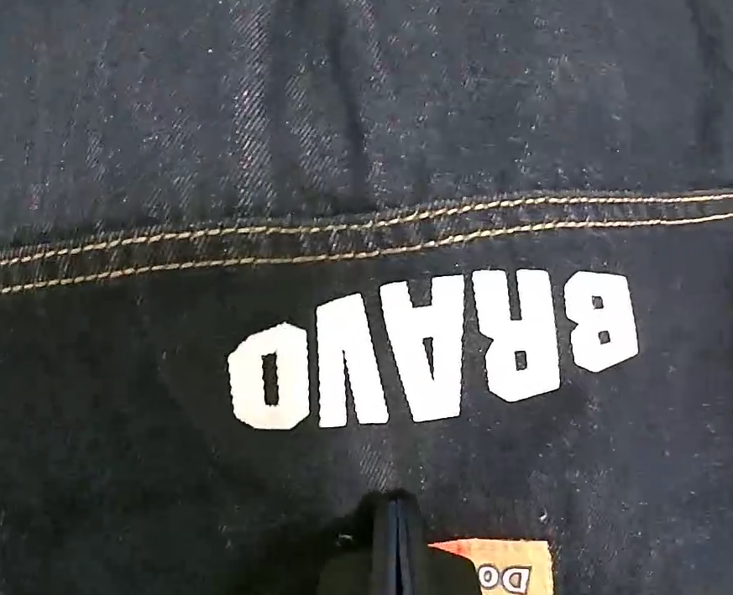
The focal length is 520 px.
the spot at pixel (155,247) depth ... 0.13 m
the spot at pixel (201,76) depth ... 0.14 m
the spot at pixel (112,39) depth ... 0.13 m
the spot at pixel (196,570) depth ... 0.11 m
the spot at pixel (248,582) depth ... 0.11 m
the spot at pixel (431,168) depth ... 0.15 m
